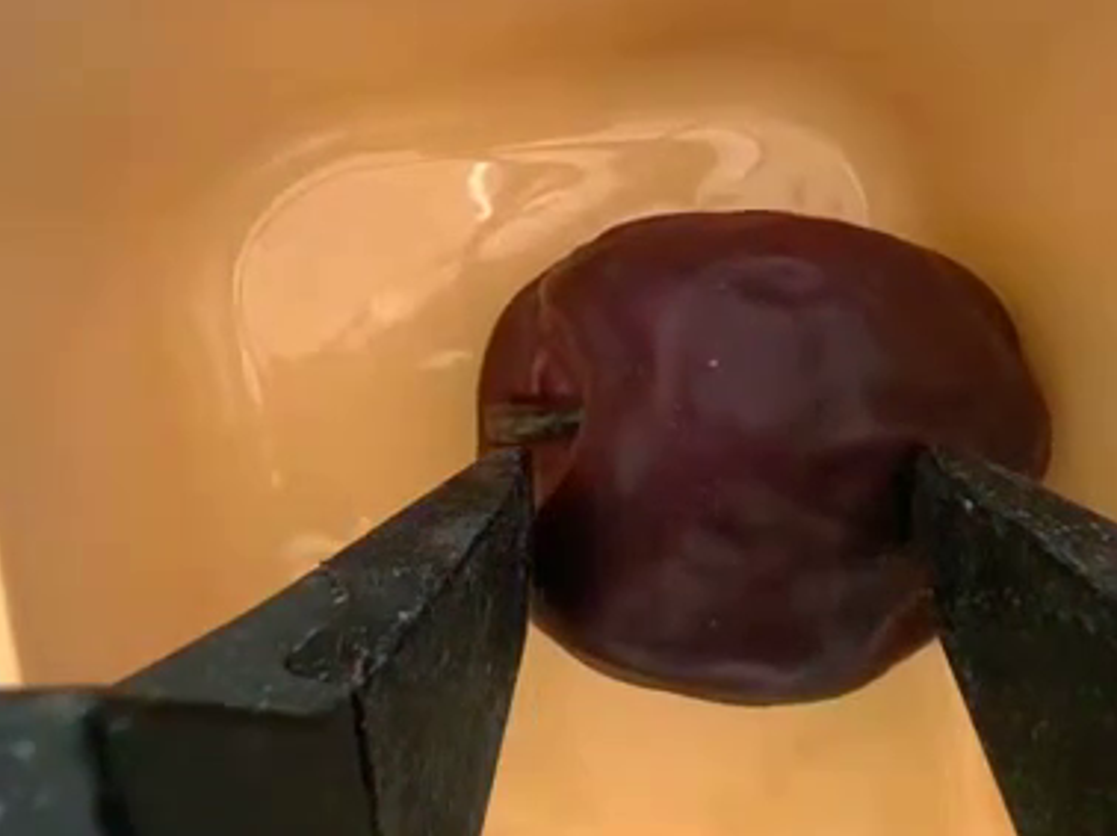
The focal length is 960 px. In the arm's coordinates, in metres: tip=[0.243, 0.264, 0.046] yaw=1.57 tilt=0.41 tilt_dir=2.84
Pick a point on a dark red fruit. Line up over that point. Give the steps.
Dark red fruit: pixel (755, 450)
Where the gripper would land: (746, 491)
Offset right in the image ~ -0.001 m
Offset up in the image ~ 0.005 m
Image right, in the arm's axes = (cos(yaw), sin(yaw)) = (cos(1.57), sin(1.57)) = (0.001, 1.000)
Image up, in the arm's axes = (-sin(yaw), cos(yaw)) = (-1.000, 0.001)
Move = offset right * image right + offset up * image up = -0.001 * (0.001, 1.000) + 0.005 * (-1.000, 0.001) = (-0.005, -0.001) m
Target = tip + move = (0.243, 0.264) + (-0.005, -0.001) = (0.238, 0.263) m
Distance to move = sqrt((-0.005)**2 + (-0.001)**2) = 0.005 m
Lined up already (within 0.02 m)? 0.005 < 0.02, so yes
